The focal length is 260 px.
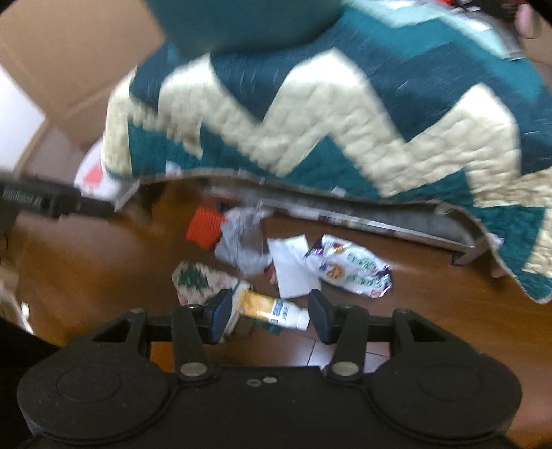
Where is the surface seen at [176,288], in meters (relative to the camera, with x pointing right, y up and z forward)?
(-0.209, -0.116, 0.528)

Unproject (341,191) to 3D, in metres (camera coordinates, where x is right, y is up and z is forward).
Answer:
(0.093, 0.059, 0.334)

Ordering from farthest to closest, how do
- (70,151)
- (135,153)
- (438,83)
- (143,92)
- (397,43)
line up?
(70,151) → (135,153) → (143,92) → (397,43) → (438,83)

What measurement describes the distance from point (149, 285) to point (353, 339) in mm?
634

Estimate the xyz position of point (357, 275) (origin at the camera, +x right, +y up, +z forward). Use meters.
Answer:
(0.165, -0.077, 0.470)

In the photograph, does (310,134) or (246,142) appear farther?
(246,142)

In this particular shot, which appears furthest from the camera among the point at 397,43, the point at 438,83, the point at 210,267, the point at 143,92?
the point at 210,267

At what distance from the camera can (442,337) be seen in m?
0.07

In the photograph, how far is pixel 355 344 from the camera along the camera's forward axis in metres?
0.07

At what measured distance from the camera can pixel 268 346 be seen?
0.48 m

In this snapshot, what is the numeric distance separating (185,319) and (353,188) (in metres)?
0.28

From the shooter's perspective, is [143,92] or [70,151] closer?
[143,92]

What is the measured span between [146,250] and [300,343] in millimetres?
467

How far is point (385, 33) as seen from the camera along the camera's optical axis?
204 mm

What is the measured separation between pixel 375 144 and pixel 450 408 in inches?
9.38

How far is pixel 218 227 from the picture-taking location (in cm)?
59.4

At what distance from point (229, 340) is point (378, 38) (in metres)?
0.56

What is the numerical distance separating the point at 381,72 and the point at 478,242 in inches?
13.62

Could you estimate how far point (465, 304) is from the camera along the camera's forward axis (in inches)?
16.30

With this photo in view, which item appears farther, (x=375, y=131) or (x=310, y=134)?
(x=310, y=134)

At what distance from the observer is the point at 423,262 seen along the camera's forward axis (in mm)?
471

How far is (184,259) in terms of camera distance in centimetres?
60.3

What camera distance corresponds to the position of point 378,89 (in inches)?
6.96
